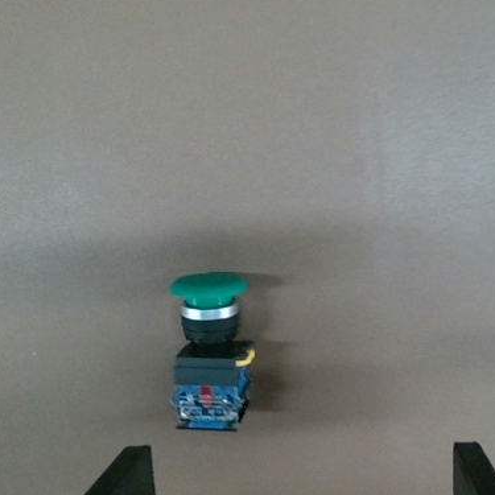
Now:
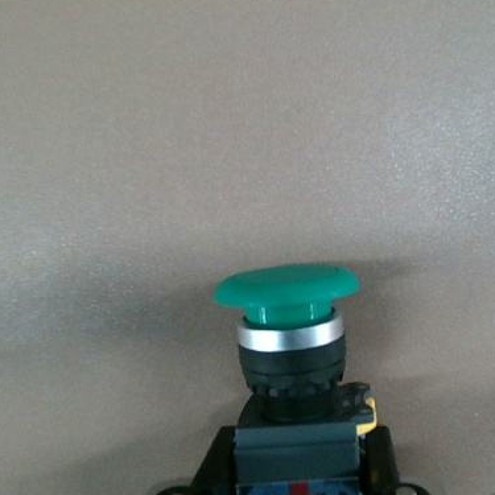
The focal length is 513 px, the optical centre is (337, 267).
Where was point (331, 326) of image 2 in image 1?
[230, 309]
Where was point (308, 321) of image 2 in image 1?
[217, 306]
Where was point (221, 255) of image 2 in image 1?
[179, 259]
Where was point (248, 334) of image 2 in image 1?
[186, 310]
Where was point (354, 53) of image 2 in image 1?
[267, 156]
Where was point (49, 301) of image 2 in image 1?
[79, 272]
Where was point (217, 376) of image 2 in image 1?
[170, 327]
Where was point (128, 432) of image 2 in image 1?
[116, 352]
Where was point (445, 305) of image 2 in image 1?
[302, 305]
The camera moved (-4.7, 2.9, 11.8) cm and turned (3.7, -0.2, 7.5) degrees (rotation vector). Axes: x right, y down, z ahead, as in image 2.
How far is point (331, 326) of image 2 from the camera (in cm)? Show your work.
Same point in image 1: (230, 309)
Lens distortion: small
With the camera's turn undone = (230, 309) rotated by (-3.7, 0.2, -7.5) degrees = (240, 356)
Disparity in x = 240 - 331 = -91 px
Pixels from centre = 240 - 337 = -97 px
Depth = (focal length × move right - pixels from centre × move ahead) / disparity = (513 × (-4.7) - (-97) × 11.8) / (-91) = (-2411.1 - (-1144.6)) / (-91) = -1266.5 / (-91) = 13.9 cm
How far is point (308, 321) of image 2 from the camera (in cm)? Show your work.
Same point in image 1: (217, 306)
Lens distortion: small
With the camera's turn undone = (217, 306) rotated by (-3.7, 0.2, -7.5) degrees = (226, 355)
Disparity in x = 226 - 308 = -82 px
Pixels from centre = 226 - 337 = -111 px
Depth = (focal length × move right - pixels from centre × move ahead) / disparity = (513 × (-4.7) - (-111) × 11.8) / (-82) = (-2411.1 - (-1309.8)) / (-82) = -1101.3 / (-82) = 13.4 cm
